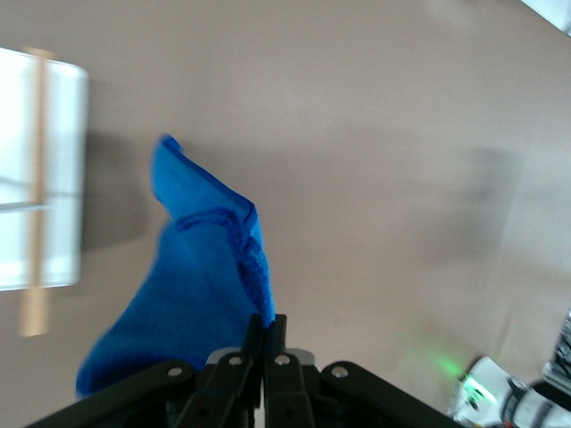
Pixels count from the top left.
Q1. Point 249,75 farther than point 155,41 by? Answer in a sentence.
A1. I'd say 6.6 centimetres.

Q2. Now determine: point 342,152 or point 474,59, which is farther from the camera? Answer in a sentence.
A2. Point 474,59 is more distant.

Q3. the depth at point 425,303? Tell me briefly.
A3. 82.7 centimetres.

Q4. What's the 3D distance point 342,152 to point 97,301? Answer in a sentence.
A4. I'd say 41.2 centimetres.

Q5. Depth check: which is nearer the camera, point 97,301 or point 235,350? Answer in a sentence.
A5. Point 235,350 sits closer.

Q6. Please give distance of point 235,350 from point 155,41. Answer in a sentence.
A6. It comes to 37.7 centimetres.

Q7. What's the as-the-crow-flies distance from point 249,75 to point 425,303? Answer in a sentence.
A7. My estimate is 66.8 centimetres.

